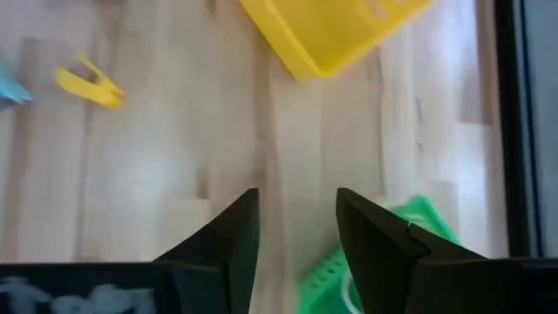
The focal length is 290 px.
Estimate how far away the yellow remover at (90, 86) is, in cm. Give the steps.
Actual size: about 2.2 cm
Edge pixels: (81, 97), (103, 72)
Apparent size = sqrt((103 - 81)^2 + (97 - 72)^2) = 33 px
Distance = focal length * actual size / apparent size = 290 * 2.2 / 33 = 19.3 cm
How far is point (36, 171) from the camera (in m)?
0.189
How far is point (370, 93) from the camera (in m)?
0.247
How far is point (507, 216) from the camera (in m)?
0.266
